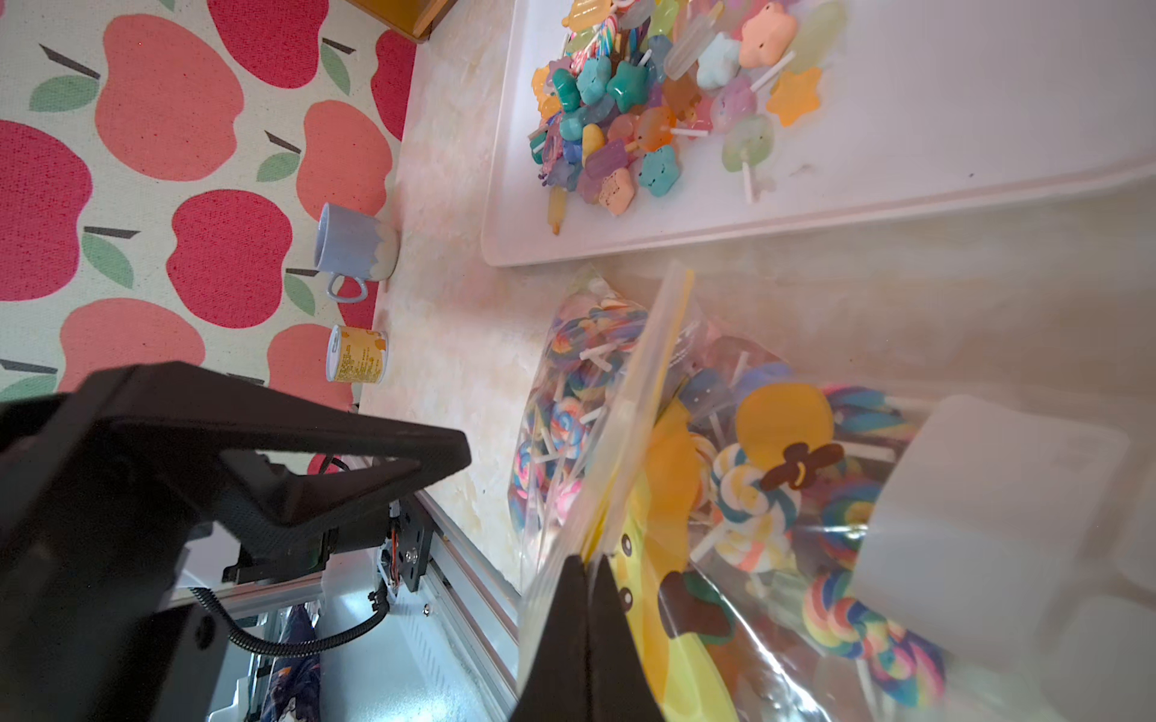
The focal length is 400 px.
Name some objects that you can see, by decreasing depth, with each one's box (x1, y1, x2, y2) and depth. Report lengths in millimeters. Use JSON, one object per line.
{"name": "light blue mug", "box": [314, 203, 399, 303], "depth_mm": 563}
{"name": "small star charm", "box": [606, 62, 648, 113], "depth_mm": 225}
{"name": "colorful swirl lollipop", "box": [515, 439, 533, 493], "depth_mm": 204}
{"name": "colorful swirl lollipop", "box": [547, 318, 603, 371], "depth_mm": 193}
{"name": "colorful swirl lollipop", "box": [550, 396, 589, 459], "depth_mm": 181}
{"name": "colorful swirl lollipop", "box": [567, 360, 612, 403], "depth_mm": 179}
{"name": "small star charm", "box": [766, 67, 822, 127], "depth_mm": 174}
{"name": "white plastic tray", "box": [481, 0, 1156, 266], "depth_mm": 139}
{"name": "colorful swirl lollipop", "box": [691, 433, 718, 507], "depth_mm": 128}
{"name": "colorful swirl lollipop", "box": [716, 464, 801, 532], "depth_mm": 118}
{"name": "colorful swirl lollipop", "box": [714, 506, 795, 574], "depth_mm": 115}
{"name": "colorful swirl lollipop", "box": [869, 632, 945, 708], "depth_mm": 112}
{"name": "colorful swirl lollipop", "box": [803, 572, 893, 659], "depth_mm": 110}
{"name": "colorful swirl lollipop", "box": [824, 386, 918, 443], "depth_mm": 104}
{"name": "colorful swirl lollipop", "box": [820, 479, 882, 570], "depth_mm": 100}

